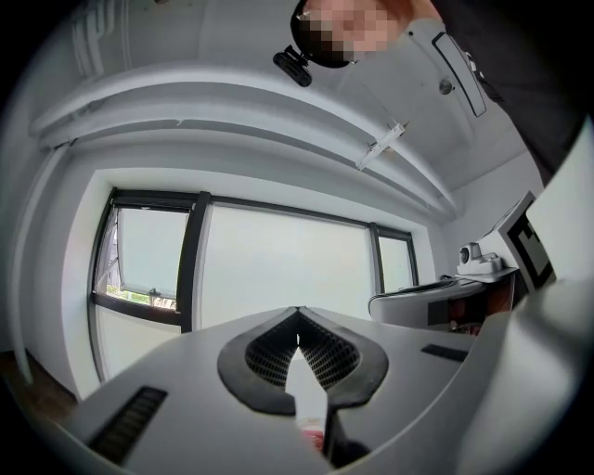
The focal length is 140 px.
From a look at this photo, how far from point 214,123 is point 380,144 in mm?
1042

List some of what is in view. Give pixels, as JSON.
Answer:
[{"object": "window", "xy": [277, 270]}]

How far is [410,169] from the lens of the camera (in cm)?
100.3

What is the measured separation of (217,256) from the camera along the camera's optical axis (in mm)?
913

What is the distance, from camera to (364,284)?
51.72 inches

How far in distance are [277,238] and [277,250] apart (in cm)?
9.9

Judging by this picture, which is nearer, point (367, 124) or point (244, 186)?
point (367, 124)

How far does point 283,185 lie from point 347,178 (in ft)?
1.966

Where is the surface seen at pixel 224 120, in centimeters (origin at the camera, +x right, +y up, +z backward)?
(-39.1, 65.4, -57.4)

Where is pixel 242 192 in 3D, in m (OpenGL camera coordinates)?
(-0.382, 0.342, -0.940)

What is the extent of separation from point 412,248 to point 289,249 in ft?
5.970

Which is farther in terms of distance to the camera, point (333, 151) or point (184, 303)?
point (333, 151)

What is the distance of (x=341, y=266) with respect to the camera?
1.258 metres

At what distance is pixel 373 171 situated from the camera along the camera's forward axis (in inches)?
39.67

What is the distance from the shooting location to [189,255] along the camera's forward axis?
770mm

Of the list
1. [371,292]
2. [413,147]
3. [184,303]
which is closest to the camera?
[184,303]

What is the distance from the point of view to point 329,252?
125.1 centimetres

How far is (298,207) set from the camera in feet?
3.824
